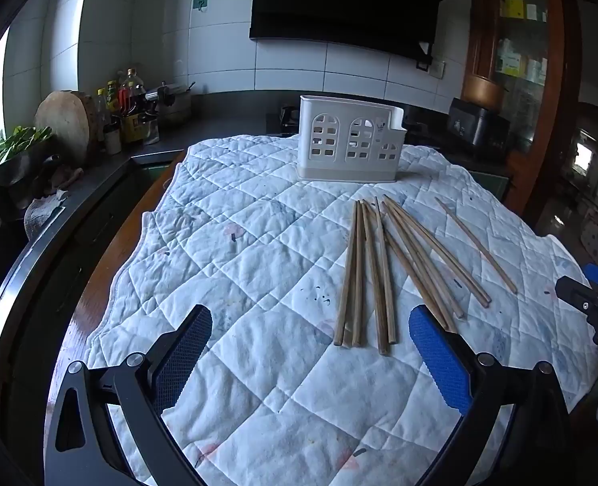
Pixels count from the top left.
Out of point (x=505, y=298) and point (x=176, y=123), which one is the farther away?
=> point (x=176, y=123)
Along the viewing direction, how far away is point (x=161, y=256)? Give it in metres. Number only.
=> 0.259
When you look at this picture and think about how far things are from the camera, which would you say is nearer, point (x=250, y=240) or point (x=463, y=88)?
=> point (x=250, y=240)
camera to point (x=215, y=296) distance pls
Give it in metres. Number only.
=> 0.220
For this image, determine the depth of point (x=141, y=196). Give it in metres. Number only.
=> 0.689
